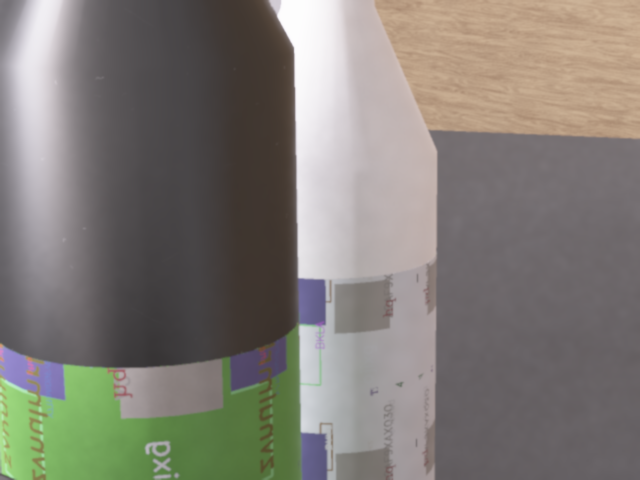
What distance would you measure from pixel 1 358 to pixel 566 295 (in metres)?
0.655

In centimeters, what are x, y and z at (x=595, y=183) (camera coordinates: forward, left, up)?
(137.0, -27.1, 5.6)

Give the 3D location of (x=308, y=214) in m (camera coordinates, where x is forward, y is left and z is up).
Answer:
(0.460, 0.004, 0.008)

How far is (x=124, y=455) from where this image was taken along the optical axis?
0.368 meters

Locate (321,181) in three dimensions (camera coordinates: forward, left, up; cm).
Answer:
(45.7, 0.0, 1.9)

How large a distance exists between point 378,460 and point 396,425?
14mm

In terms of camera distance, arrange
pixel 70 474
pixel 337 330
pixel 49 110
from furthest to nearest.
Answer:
1. pixel 337 330
2. pixel 70 474
3. pixel 49 110

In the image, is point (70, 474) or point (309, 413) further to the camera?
point (309, 413)

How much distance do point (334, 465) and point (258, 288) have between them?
127 mm

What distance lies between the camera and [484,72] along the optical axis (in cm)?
383.3

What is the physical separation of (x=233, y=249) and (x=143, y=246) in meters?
0.024

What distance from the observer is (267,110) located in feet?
1.201

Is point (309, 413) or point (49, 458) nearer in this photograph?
point (49, 458)

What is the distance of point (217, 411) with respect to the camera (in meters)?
0.371

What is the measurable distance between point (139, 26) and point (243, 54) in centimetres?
2.8

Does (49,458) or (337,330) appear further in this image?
(337,330)

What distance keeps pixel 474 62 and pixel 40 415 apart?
11.705 ft

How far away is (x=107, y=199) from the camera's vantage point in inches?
13.84

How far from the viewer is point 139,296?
1.173 feet

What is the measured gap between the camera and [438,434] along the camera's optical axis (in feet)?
2.398

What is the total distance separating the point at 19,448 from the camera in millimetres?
383

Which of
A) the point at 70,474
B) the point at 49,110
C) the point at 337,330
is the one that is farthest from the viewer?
the point at 337,330

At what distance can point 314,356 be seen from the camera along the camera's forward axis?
471 millimetres
